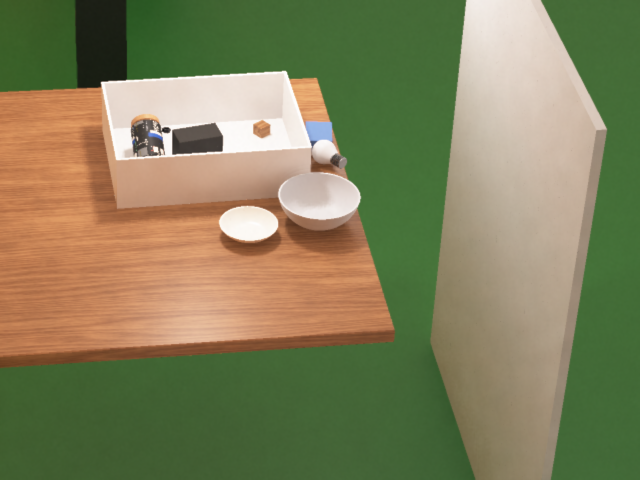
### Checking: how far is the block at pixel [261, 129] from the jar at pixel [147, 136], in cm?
Somewhere around 27 cm.

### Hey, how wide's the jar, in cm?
6 cm or so.

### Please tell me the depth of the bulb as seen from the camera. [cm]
414 cm.

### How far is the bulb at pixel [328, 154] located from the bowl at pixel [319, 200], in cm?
14 cm or so.

